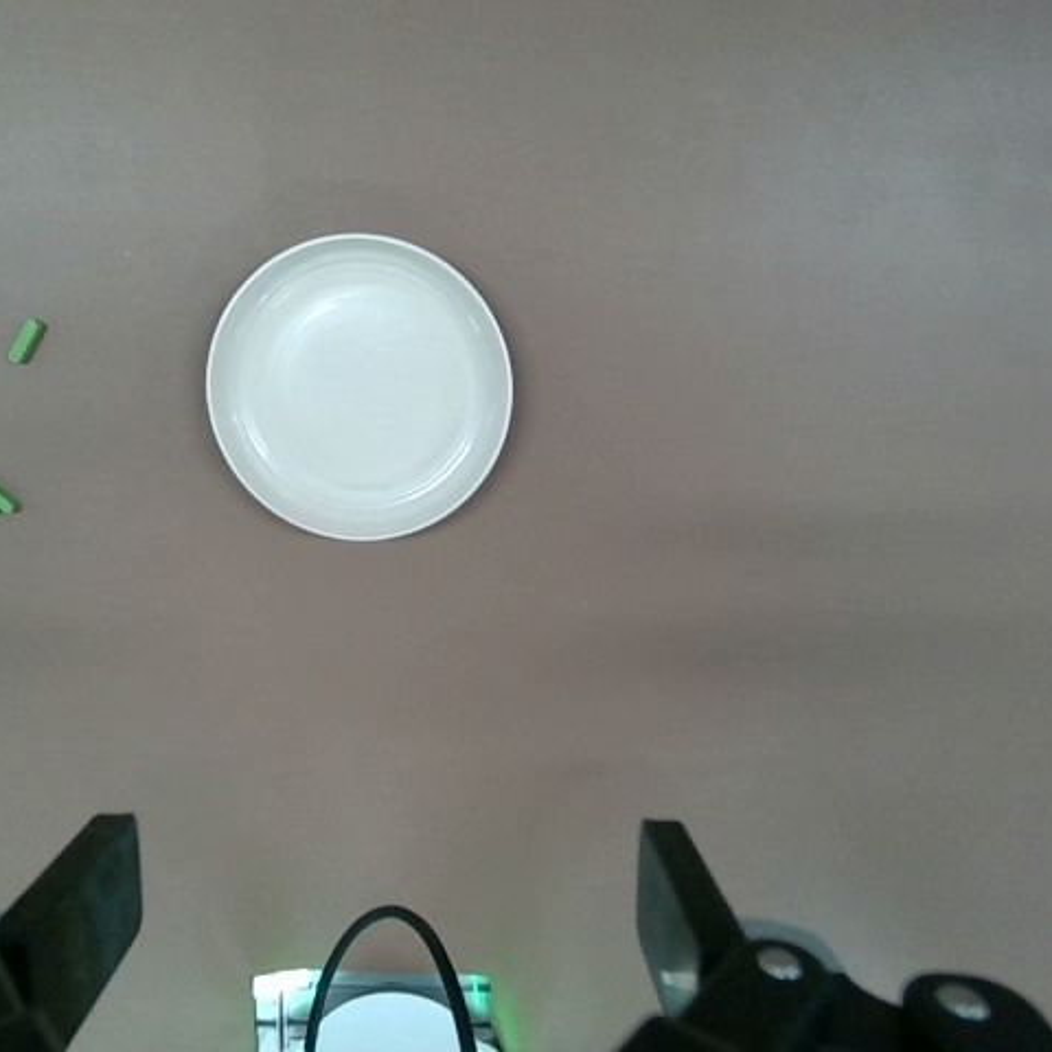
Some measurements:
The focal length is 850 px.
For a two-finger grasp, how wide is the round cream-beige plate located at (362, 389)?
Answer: 20.1 centimeters
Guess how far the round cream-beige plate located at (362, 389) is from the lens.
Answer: 57.3 centimeters
